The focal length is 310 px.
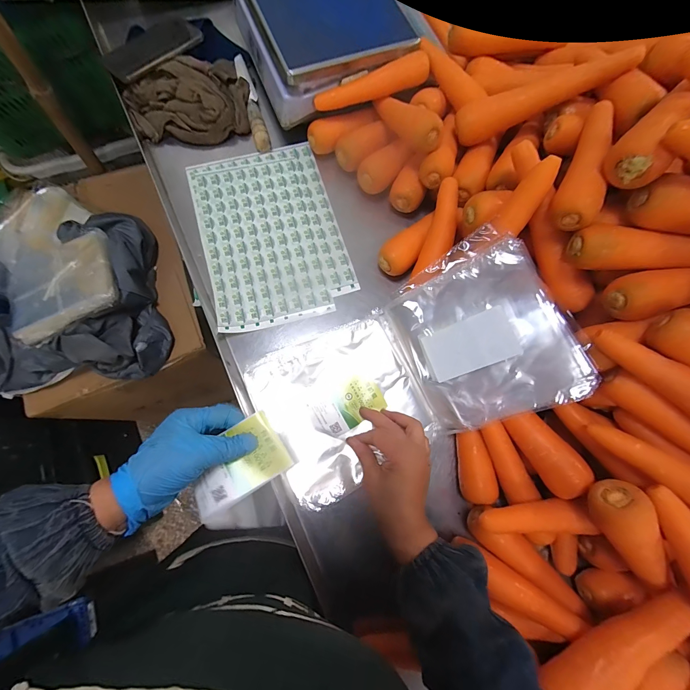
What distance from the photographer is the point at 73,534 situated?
0.769 feet

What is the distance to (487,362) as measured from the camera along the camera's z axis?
0.368 meters

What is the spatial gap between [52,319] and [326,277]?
527 mm

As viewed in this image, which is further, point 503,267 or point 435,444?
point 435,444

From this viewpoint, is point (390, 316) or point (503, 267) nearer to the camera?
point (503, 267)

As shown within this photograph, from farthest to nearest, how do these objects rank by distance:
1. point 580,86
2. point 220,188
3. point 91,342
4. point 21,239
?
point 21,239 > point 91,342 > point 220,188 > point 580,86

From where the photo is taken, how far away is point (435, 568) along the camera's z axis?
290 mm

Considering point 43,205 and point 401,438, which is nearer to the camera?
point 401,438

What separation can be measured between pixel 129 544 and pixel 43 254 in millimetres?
947

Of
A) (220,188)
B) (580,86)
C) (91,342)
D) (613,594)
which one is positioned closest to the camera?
(613,594)

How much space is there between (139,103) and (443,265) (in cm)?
56.1

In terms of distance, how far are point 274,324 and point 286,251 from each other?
11.7cm

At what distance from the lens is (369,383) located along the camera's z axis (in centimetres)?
41.6

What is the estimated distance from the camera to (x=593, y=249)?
324 millimetres

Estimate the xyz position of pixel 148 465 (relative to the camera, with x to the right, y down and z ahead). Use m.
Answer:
(-0.166, 0.102, 0.265)

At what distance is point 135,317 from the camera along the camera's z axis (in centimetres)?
65.8

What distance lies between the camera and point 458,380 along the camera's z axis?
0.380m

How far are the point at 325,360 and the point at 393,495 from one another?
0.183 metres

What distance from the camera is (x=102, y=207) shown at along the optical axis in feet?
2.508

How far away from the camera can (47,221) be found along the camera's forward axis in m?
0.681

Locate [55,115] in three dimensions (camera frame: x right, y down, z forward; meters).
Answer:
(-0.591, -0.468, 0.639)

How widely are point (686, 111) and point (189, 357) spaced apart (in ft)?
2.671

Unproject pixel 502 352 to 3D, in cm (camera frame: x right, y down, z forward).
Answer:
(18.2, 0.9, 36.2)
